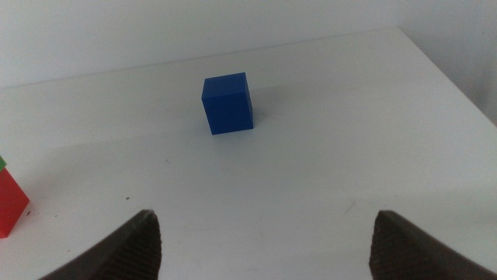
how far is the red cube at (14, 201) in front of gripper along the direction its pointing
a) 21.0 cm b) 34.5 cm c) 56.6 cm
a
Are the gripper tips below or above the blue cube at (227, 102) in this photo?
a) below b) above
a
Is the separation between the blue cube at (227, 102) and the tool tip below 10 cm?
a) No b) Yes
a
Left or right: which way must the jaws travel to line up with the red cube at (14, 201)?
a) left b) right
a
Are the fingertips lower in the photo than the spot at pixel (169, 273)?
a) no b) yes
a
